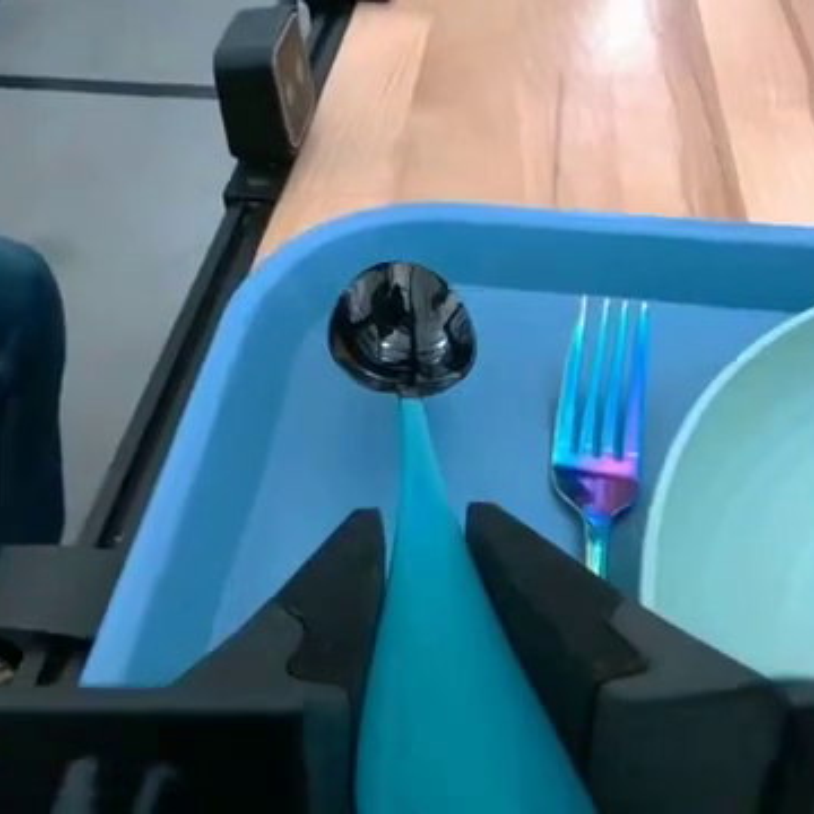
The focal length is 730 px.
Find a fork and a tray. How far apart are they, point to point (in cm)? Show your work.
Fork: pixel (598, 437), depth ≈ 21.4 cm
Tray: pixel (286, 442), depth ≈ 22.9 cm
Difference across the image ≈ 9.3 cm
Depth difference = 22.9 - 21.4 = 1.5 cm
Straight-line distance = √(difference across the image² + depth difference²) = √(9.3² + 1.5²) = 9.4 cm
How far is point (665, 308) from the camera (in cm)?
25.4
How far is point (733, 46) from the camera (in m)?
0.370
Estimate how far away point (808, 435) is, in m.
0.199
